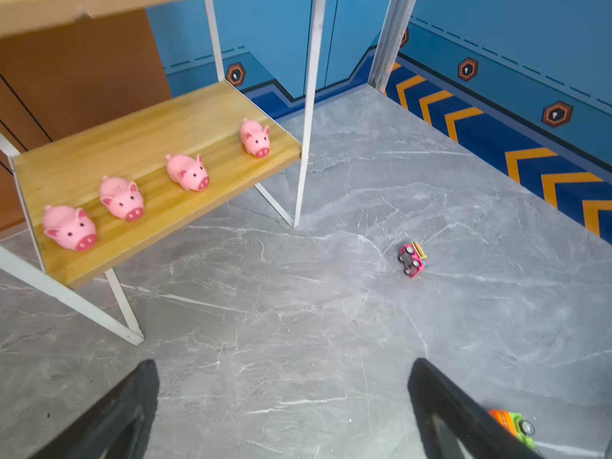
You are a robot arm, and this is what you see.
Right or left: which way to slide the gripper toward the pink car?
Right.
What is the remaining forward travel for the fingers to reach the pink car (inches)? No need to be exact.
11 inches.
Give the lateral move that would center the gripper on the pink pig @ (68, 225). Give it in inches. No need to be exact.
7 inches left.
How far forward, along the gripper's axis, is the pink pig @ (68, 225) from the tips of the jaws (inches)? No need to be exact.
6 inches.
